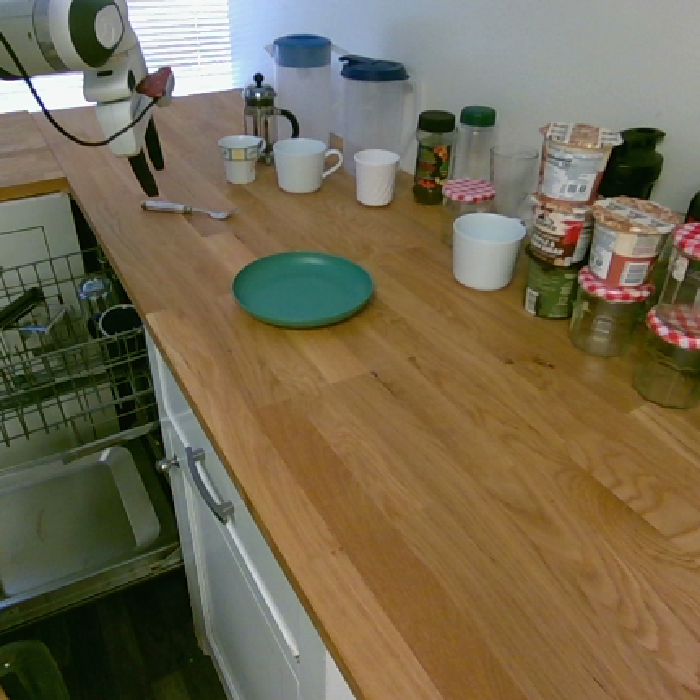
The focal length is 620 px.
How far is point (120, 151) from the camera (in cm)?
89.1
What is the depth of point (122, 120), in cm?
86.5
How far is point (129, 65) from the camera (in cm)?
86.5
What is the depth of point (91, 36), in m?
0.761
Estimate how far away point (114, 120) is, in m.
0.864
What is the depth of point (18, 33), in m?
0.757
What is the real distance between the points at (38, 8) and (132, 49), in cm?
14.5
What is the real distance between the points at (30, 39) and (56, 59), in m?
0.034
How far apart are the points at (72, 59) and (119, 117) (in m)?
0.106
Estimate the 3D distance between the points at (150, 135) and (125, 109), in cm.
16.6
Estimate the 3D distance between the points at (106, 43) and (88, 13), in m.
0.040
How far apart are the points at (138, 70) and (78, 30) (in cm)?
13.9
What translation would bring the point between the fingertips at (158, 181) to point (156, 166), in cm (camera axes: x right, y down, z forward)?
-0.9, -3.1, 2.5
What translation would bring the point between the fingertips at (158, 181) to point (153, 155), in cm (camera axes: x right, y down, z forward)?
-1.1, -4.6, 1.1
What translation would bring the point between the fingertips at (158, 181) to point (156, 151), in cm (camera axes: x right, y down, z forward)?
-0.4, -5.0, 0.7
